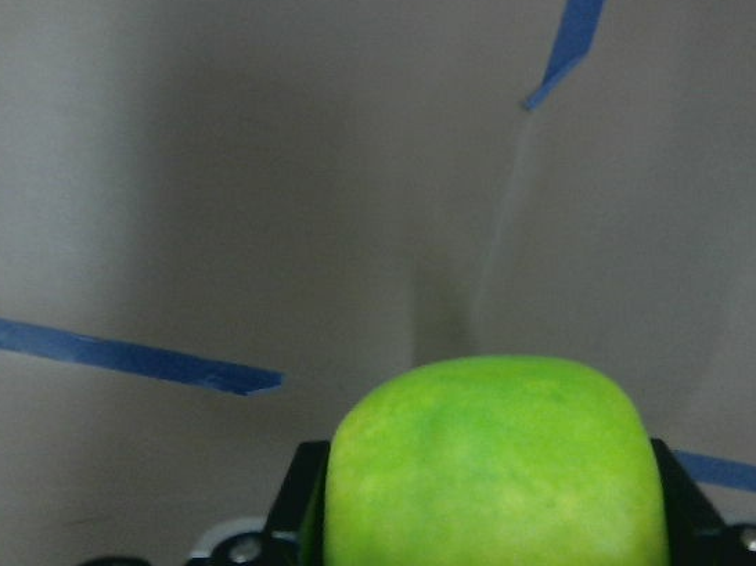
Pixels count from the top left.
Which way and how far, horizontally and vertically, to line the fingers up with the apple? Reply in plain English.
Answer: 0.1 in to the left and 0.6 in up.
